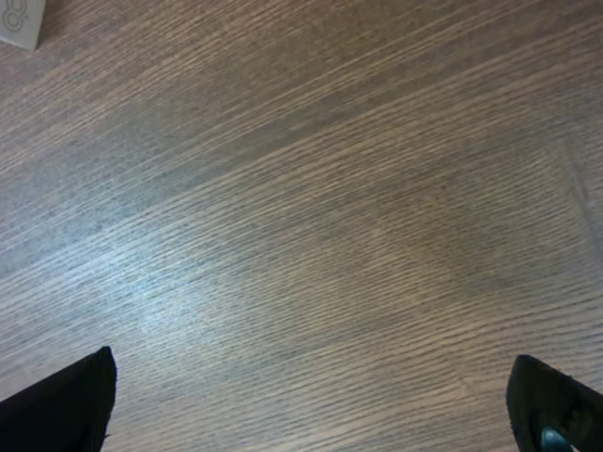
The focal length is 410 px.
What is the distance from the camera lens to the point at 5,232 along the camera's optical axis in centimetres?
23.9

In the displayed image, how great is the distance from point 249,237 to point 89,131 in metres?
0.107

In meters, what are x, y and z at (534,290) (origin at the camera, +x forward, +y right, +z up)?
(0.182, 0.106, -0.029)

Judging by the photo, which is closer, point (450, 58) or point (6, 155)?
point (450, 58)

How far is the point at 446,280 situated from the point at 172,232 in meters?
0.140

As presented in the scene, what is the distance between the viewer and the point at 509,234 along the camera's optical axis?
7.17 inches

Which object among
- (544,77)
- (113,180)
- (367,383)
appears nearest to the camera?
(544,77)

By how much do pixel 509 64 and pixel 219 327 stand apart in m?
0.188

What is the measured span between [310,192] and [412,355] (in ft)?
0.305

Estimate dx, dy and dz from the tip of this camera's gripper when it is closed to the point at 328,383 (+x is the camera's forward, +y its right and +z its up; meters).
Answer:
(0.110, 0.012, -0.045)

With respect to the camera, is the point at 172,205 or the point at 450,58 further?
the point at 172,205

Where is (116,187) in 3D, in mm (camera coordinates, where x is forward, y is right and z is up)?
(222, -100, 21)

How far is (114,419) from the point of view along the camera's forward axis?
0.232 meters

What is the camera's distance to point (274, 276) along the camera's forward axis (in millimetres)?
207

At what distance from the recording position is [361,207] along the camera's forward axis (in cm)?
19.5

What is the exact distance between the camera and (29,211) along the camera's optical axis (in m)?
0.235

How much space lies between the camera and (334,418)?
0.205 m

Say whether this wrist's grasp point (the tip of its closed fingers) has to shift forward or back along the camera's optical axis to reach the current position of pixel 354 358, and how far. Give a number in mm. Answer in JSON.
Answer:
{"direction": "forward", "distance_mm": 106}

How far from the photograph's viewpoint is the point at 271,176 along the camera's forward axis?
0.203 m

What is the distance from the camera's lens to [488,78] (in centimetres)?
18.0

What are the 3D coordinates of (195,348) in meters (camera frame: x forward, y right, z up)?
(0.219, -0.056, -0.065)

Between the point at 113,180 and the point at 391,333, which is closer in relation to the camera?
the point at 391,333

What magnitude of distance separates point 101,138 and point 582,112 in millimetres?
236

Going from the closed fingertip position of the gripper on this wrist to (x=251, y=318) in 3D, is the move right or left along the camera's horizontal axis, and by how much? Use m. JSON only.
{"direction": "left", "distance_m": 0.028}

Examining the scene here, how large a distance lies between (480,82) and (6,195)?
0.857 feet

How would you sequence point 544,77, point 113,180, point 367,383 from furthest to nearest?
point 113,180 → point 367,383 → point 544,77

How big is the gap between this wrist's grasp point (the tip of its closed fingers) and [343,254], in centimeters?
10.7
